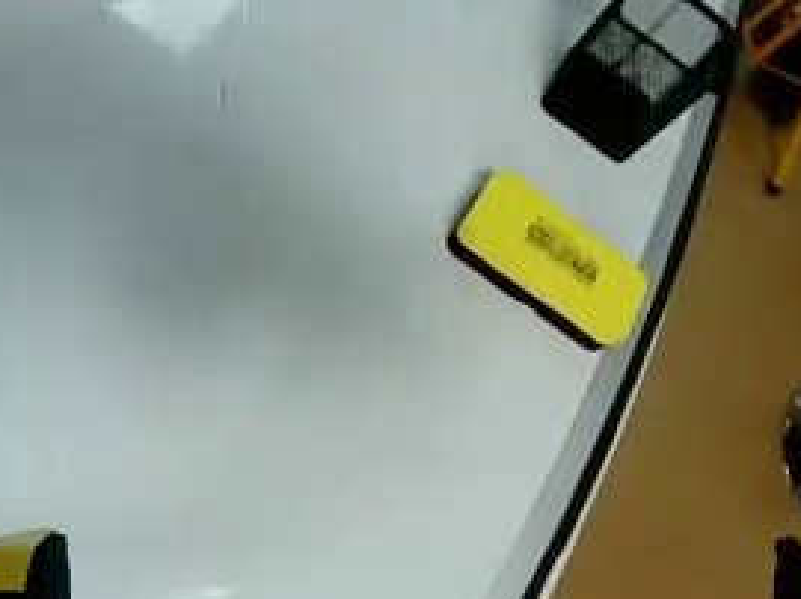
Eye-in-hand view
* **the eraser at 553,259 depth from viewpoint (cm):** 32.7
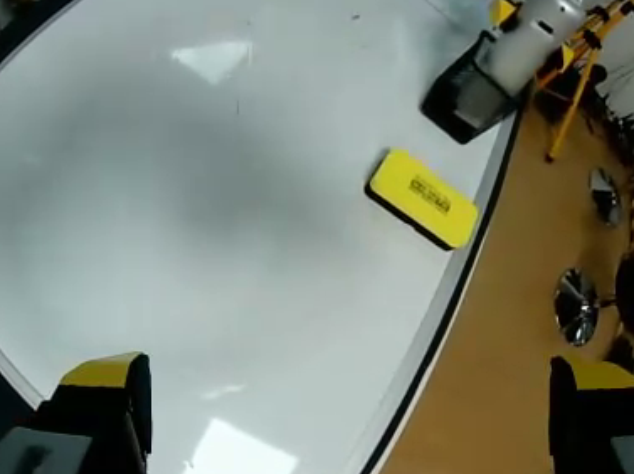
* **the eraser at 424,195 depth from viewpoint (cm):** 32.8
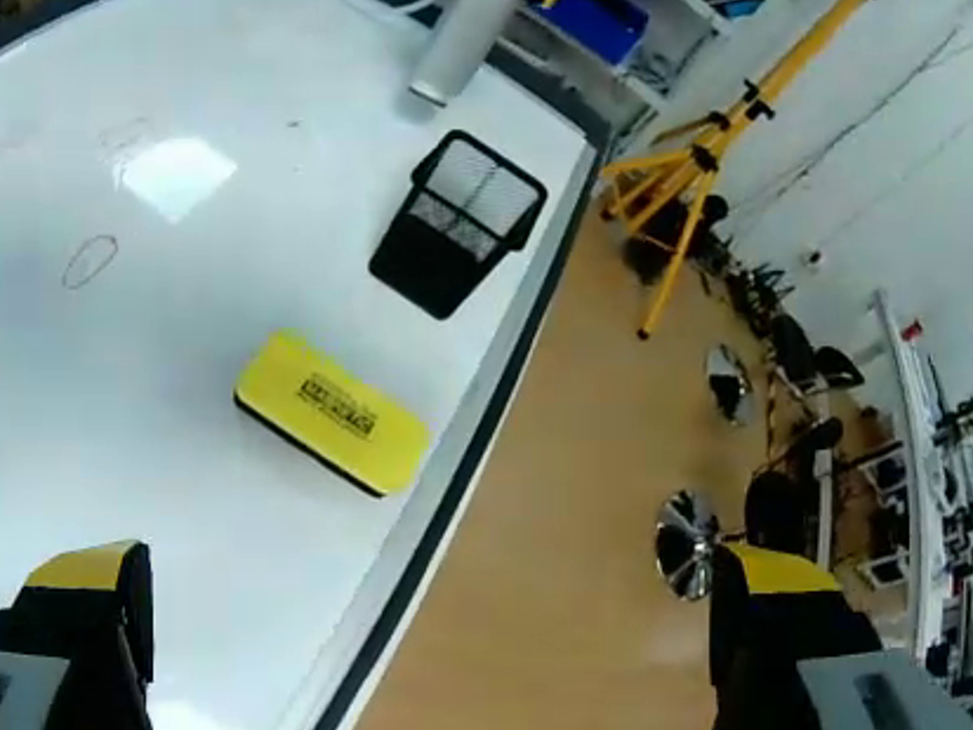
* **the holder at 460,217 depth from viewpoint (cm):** 28.5
